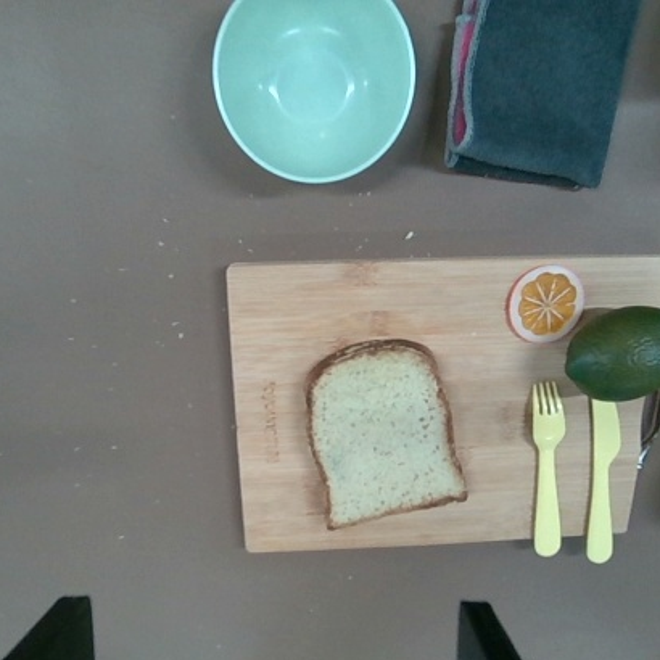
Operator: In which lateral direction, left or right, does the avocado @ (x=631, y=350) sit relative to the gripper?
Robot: right
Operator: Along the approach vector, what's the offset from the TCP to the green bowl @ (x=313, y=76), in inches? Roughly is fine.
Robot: 10
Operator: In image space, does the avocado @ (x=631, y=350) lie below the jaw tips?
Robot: no
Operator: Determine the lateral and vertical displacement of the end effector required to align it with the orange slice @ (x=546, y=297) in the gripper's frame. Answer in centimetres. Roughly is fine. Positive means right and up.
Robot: [18, 9]
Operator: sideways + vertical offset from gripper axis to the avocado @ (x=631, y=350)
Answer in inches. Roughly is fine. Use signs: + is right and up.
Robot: [9, 2]
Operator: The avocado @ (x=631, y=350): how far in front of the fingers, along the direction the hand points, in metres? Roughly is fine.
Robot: 0.26
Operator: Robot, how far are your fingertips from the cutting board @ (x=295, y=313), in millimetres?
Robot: 313
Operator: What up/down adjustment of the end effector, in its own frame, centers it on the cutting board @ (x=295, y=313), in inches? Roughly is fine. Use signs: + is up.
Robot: 3
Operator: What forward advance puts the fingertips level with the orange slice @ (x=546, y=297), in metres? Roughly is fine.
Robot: 0.30
